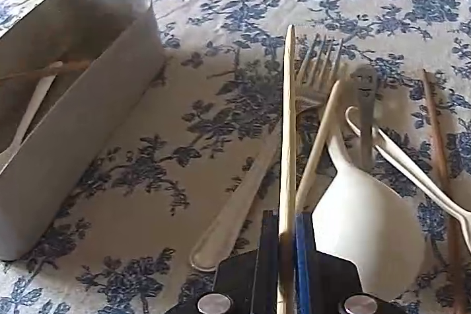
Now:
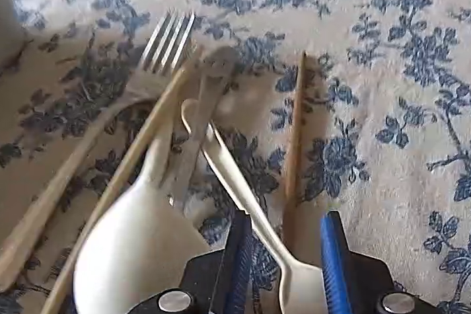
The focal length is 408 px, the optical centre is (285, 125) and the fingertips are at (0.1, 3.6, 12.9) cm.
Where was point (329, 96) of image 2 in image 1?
[450, 103]
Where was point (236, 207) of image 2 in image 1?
[410, 183]
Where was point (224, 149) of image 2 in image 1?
[390, 142]
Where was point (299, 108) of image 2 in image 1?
[433, 111]
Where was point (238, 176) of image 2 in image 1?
[407, 161]
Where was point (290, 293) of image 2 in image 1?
out of view
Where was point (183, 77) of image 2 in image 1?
[339, 88]
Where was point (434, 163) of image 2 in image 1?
out of view
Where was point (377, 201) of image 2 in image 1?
out of view
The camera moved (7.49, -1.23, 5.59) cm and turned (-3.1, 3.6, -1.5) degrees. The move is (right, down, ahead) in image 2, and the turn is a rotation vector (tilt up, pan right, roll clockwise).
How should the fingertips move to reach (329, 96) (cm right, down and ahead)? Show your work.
Same point in image 1: (450, 103)
Lens distortion: too large to triangulate
Depth by eye ≈ 21.8 cm
Right of the camera = (x - centre x) · depth / focal length = (329 - 285) · 21.8 / 408 = 2.4 cm
Down from the camera = (y - centre y) · depth / focal length = (96 - 125) · 21.8 / 408 = -1.5 cm
Offset = (right, down, depth) - fingertips = (2.4, -1.5, 21.8) - (0.1, 3.6, 12.9) = (2.3, -5.1, 8.9) cm
Between the fingers? no
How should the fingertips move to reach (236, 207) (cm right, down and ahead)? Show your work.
Same point in image 1: (410, 183)
Lens distortion: small
Corrected for the turn = (410, 183) rotated by (3.1, -3.6, 1.5) degrees = (381, 163)
Parallax in x = 381 - 236 = 145 px
Pixels from centre = 381 - 285 = 96 px
Depth = (focal length · move right - pixels from centre · move ahead) / parallax = (408 · 7.49 - 96 · 5.59) / 145 = (3055.92 - 536.64) / 145 = 2519.28 / 145 = 17.4 cm
Right of the camera = (x - centre x) · depth / focal length = (236 - 285) · 17.4 / 408 = -2.1 cm
Down from the camera = (y - centre y) · depth / focal length = (207 - 125) · 17.4 / 408 = 3.5 cm
Offset = (right, down, depth) - fingertips = (-2.1, 3.5, 17.4) - (0.1, 3.6, 12.9) = (-2.2, -0.1, 4.5) cm
Between the fingers? no
